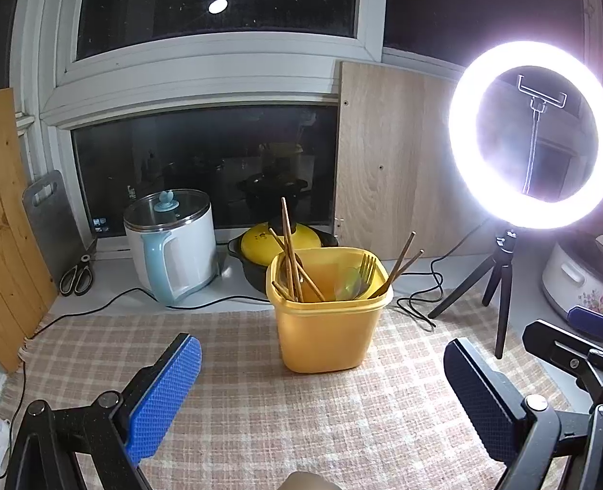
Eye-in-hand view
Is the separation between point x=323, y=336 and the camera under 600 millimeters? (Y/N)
Y
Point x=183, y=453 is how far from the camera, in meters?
0.266 meters from the camera.
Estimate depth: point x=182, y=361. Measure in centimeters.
Around 9.4 centimeters.
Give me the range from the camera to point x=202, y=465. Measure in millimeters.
Around 257 millimeters.
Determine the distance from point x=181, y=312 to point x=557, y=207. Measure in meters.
0.615 meters or so.
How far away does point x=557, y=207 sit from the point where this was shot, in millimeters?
About 294 millimeters.
